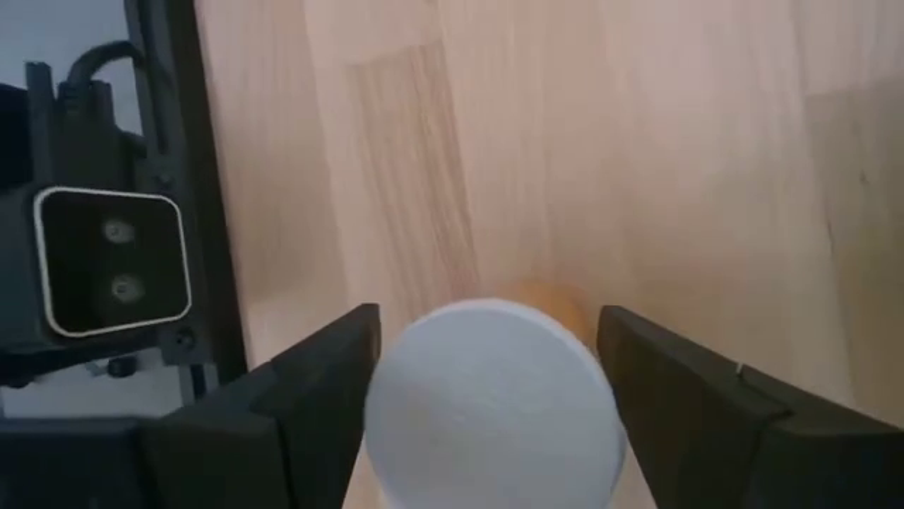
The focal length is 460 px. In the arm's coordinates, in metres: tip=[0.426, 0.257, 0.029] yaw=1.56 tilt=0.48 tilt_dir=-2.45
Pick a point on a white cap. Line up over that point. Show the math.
White cap: pixel (492, 396)
Spot straight below the gripper: (497, 333)
Gap right in the picture: about 0.007 m
Gap up in the picture: about -0.005 m
Picture right, in the arm's axes = (cos(yaw), sin(yaw)) = (cos(1.56), sin(1.56)) = (0.011, 1.000)
Picture up, in the arm's axes = (-sin(yaw), cos(yaw)) = (-1.000, 0.011)
Move = gap right * picture right + gap up * picture up = 0.007 * (0.011, 1.000) + (-0.005) * (-1.000, 0.011) = (0.005, 0.007) m
Goal = tip + move = (0.426, 0.257) + (0.005, 0.007) = (0.431, 0.264) m
Distance to move = sqrt(0.005^2 + 0.007^2) = 0.009 m
Already lined up (within 0.02 m)? 0.009 < 0.02, so yes
